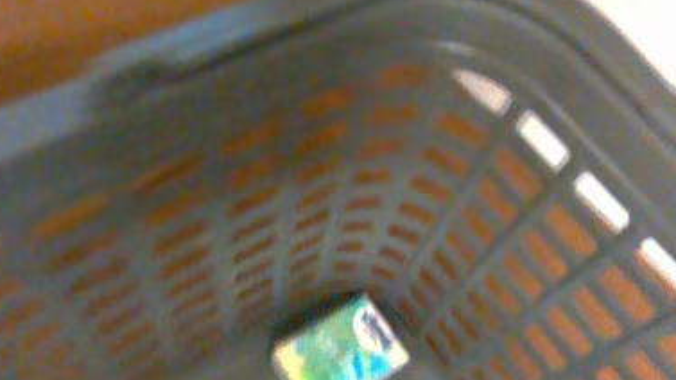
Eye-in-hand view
Q1. How much distance lies between the spot at x=612, y=4 and the spot at x=422, y=371, point to point?
(1) 20.4 cm
(2) 47.4 cm
(3) 13.4 cm
(4) 31.1 cm
A1. 4

Q2. The spot at x=612, y=4 or the spot at x=309, y=379: which one is farther away from the camera?
(1) the spot at x=612, y=4
(2) the spot at x=309, y=379
A2. 1

Q3. How far back from the lens is the spot at x=397, y=373?
(1) 13.7 cm
(2) 28.0 cm
(3) 40.0 cm
(4) 19.6 cm
A3. 3

Q4. Quick one: depth of the spot at x=422, y=371?
(1) 21.5 cm
(2) 40.5 cm
(3) 11.4 cm
(4) 6.1 cm
A4. 2

Q5. What is the distance between the spot at x=381, y=371 and the spot at x=329, y=341, measured point to point?
(1) 17.4 cm
(2) 8.4 cm
(3) 4.1 cm
A5. 3

